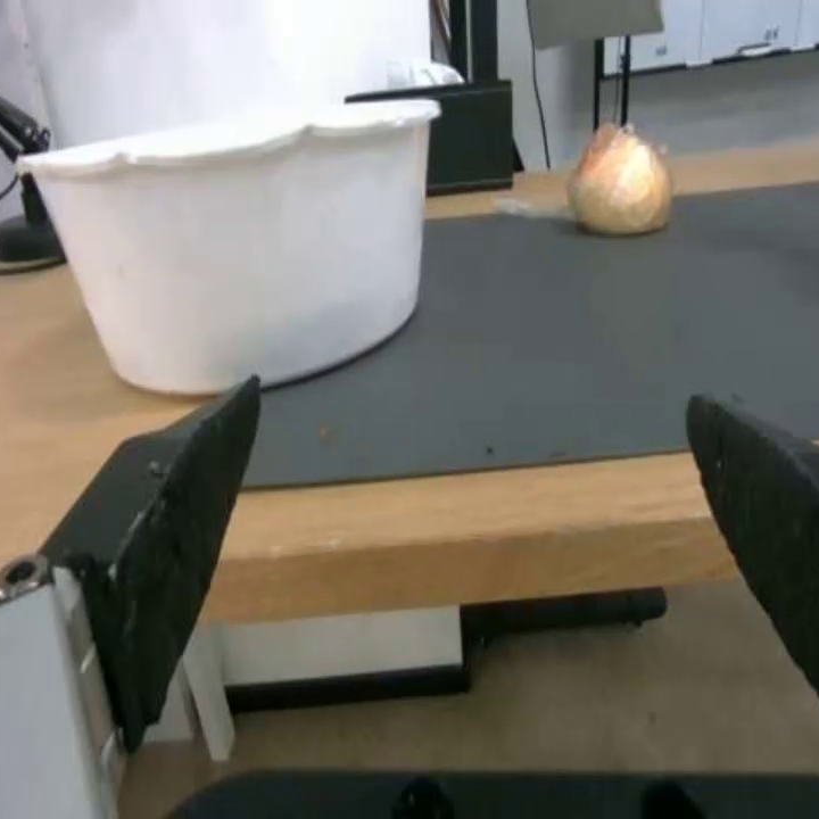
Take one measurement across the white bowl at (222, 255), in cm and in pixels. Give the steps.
True size ≈ 18.5 cm
Edge pixels: (78, 282), (423, 219)
Apparent size = √((423 − 78)² + (282 − 219)²) = 351 px
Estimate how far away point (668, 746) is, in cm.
101.0
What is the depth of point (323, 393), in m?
0.287
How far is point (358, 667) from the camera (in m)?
1.118
